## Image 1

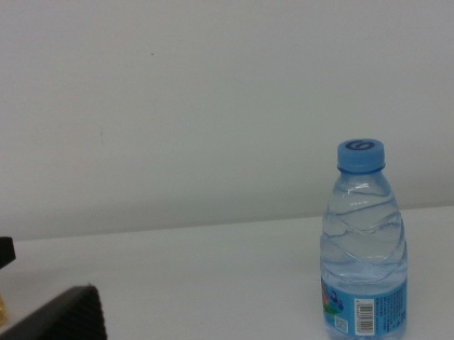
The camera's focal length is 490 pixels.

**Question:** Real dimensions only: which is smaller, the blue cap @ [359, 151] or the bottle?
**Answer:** the blue cap

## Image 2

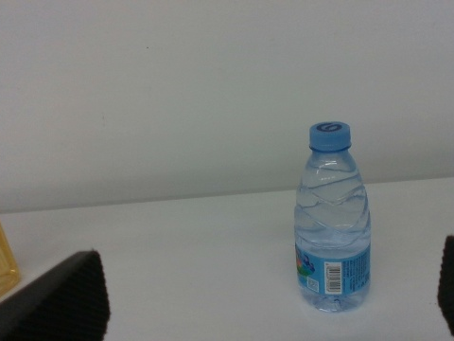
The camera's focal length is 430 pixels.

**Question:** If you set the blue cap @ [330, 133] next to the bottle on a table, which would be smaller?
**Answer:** the blue cap

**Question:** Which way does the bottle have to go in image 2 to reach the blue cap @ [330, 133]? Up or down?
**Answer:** up

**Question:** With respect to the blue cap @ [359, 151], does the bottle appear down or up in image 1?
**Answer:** down

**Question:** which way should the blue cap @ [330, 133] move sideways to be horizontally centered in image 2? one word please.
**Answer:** left

